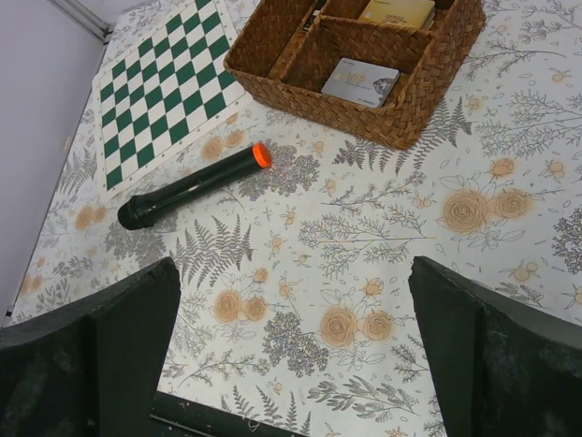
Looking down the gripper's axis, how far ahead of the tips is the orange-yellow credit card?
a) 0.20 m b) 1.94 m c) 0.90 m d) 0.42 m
d) 0.42 m

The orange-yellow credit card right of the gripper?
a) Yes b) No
a) Yes

